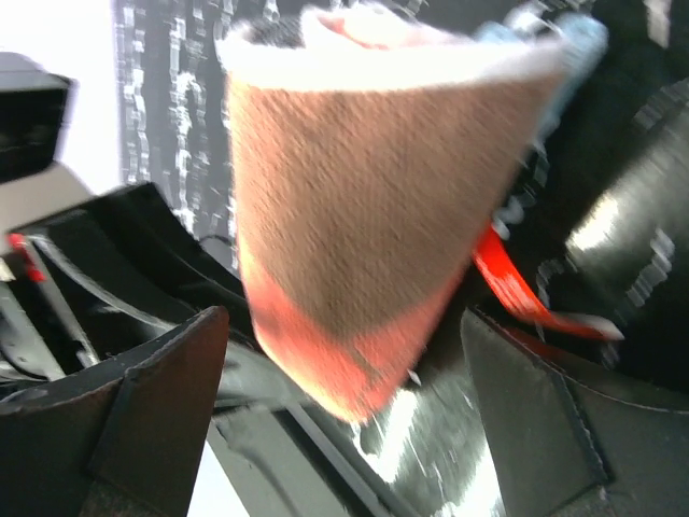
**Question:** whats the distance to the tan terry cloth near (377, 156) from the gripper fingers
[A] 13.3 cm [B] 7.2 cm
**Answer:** [B] 7.2 cm

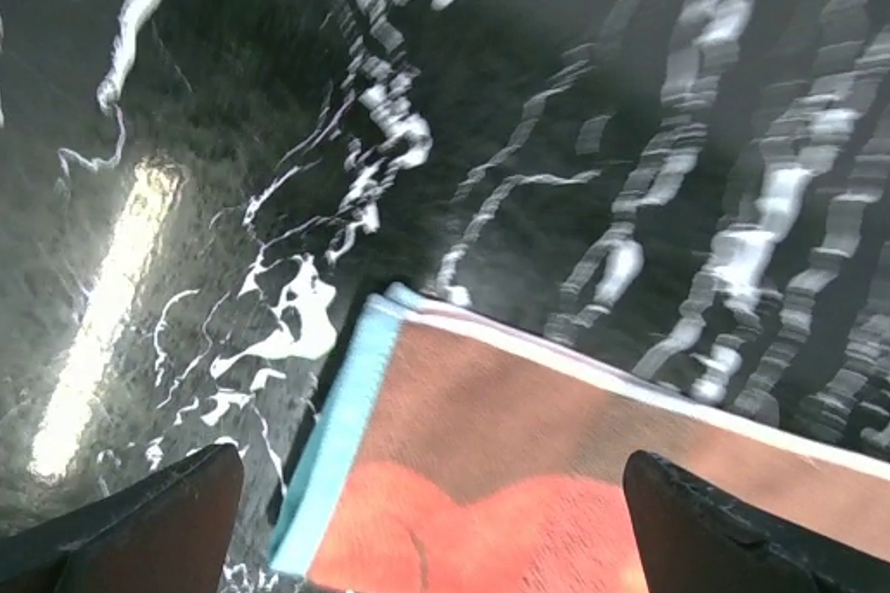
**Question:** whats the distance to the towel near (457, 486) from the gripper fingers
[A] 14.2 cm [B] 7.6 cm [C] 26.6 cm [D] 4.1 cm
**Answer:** [A] 14.2 cm

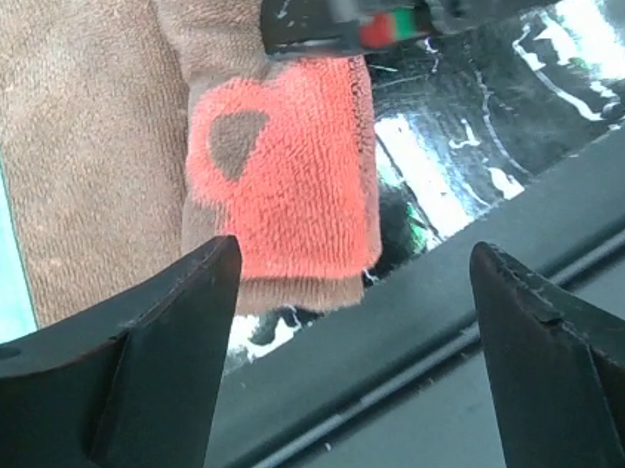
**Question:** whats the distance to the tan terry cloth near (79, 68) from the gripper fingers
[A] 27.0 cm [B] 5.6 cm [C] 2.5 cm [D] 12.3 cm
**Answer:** [D] 12.3 cm

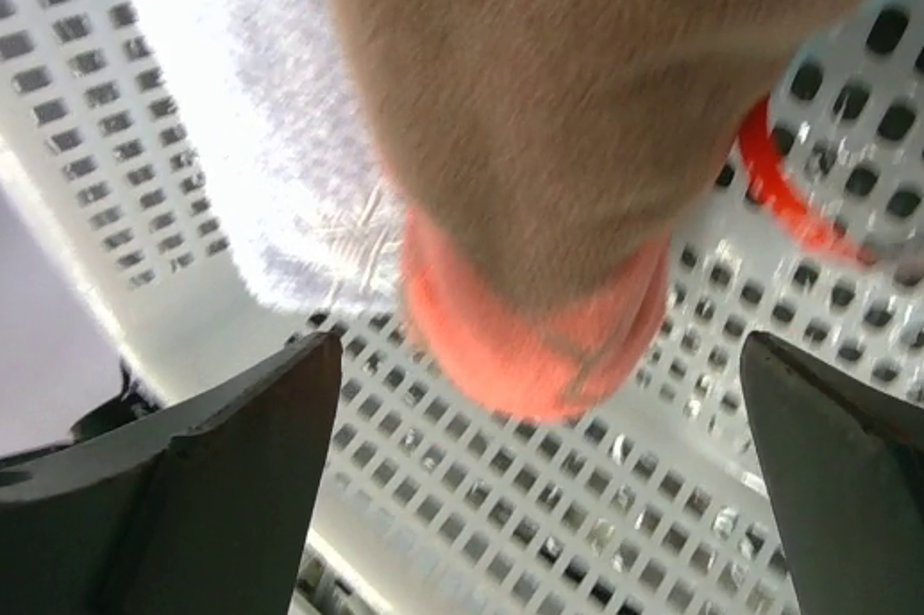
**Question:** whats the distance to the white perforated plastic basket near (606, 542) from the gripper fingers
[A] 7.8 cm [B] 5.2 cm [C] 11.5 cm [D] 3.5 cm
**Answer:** [C] 11.5 cm

